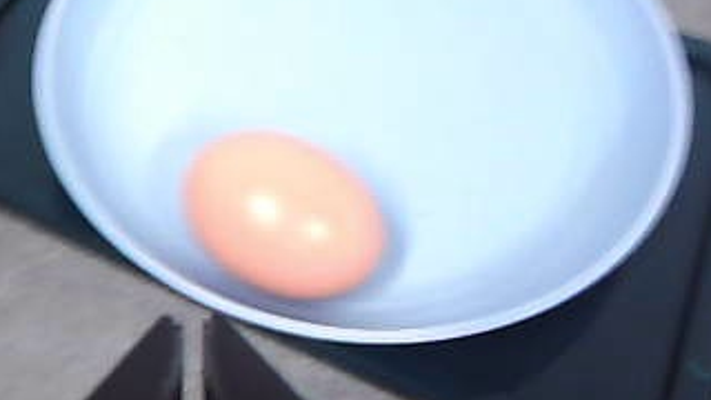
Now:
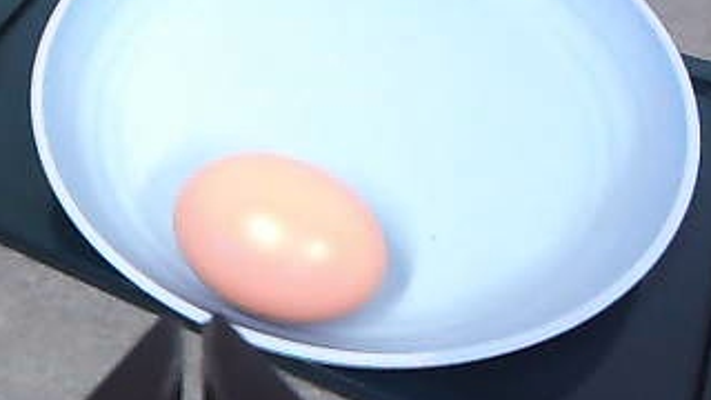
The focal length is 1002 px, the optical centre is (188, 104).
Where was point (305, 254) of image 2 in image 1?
[305, 233]
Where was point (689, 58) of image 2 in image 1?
[686, 38]
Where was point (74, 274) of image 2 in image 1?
[78, 245]
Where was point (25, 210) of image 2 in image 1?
[33, 181]
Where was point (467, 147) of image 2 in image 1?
[462, 125]
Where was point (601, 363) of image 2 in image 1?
[580, 338]
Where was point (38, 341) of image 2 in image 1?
[43, 308]
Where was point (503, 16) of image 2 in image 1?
out of view
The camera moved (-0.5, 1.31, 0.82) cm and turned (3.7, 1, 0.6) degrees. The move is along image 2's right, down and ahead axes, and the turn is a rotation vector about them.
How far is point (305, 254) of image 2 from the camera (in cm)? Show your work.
Same point in image 1: (305, 233)
Lens distortion: small
Corrected for the turn = (305, 233) rotated by (-3.7, -1, -0.6) degrees = (290, 298)
Disparity in y = 298 − 254 = 44 px
Pixels from centre = 298 − 104 = 194 px
Depth = (focal length × move down − pixels from centre × move ahead) / disparity = (1002 × 1.31 − 194 × 0.82) / 44 = (1312.62 − 159.08) / 44 = 1153.54 / 44 = 26.2 cm
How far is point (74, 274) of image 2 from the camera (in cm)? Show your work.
Same point in image 1: (78, 245)
Lens distortion: small
Corrected for the turn = (78, 245) rotated by (-3.7, -1, -0.6) degrees = (61, 313)
Disparity in y = 313 − 274 = 39 px
Pixels from centre = 313 − 104 = 209 px
Depth = (focal length × move down − pixels from centre × move ahead) / disparity = (1002 × 1.31 − 209 × 0.82) / 39 = (1312.62 − 171.38) / 39 = 1141.24 / 39 = 29.3 cm
